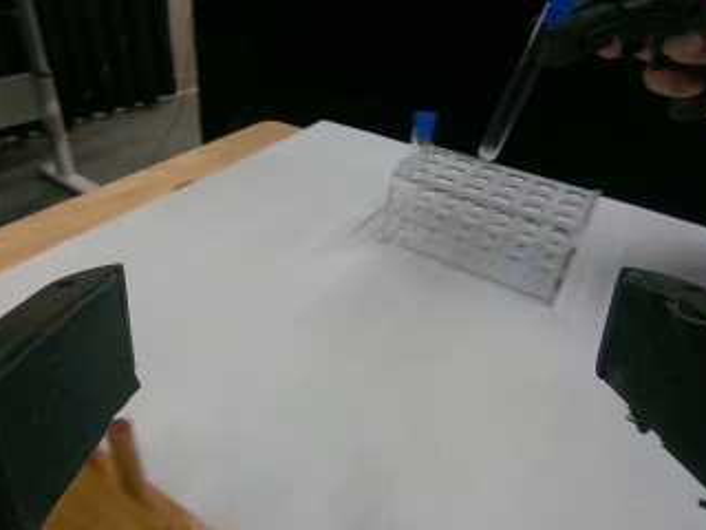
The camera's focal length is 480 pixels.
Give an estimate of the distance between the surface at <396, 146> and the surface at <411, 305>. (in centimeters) 33
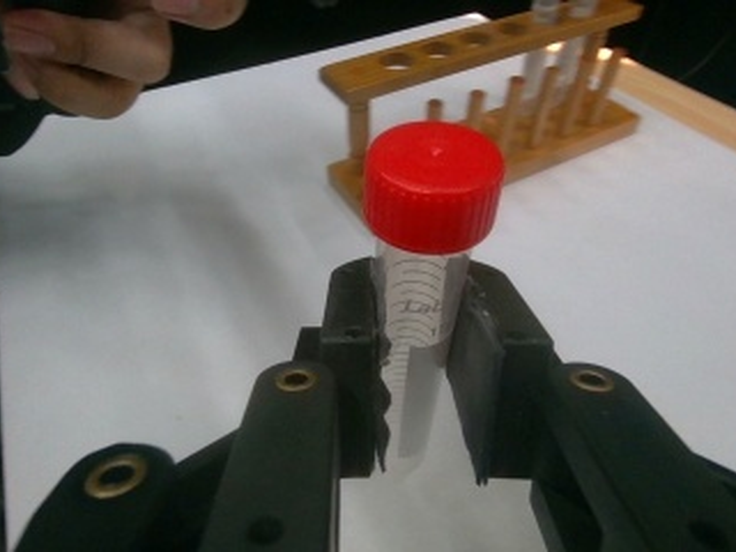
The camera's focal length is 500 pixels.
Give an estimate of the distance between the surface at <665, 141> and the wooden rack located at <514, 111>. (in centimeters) 15
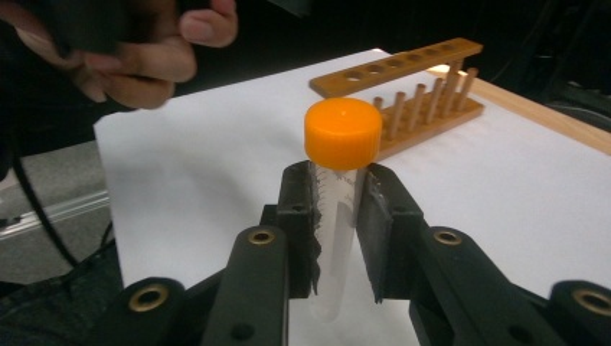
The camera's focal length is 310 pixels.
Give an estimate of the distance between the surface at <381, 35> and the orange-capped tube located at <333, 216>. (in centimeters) 160
